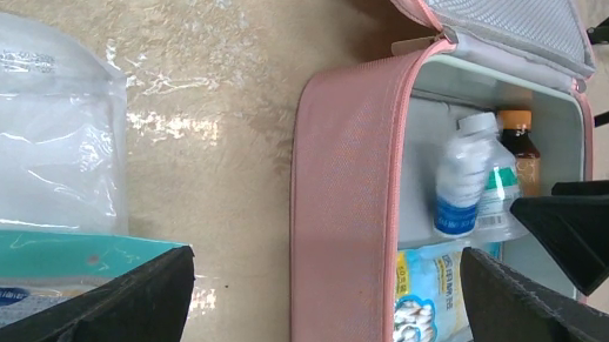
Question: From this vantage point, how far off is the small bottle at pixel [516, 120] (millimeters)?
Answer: Depth: 390 millimeters.

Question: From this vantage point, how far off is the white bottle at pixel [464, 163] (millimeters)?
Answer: Depth: 337 millimeters.

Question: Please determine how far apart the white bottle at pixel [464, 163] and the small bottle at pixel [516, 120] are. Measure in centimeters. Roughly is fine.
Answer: I'd say 9 centimeters.

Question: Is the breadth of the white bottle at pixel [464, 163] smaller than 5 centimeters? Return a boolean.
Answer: True

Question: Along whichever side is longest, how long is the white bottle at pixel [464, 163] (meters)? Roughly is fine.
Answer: I'd put the white bottle at pixel [464, 163] at 0.09 meters.

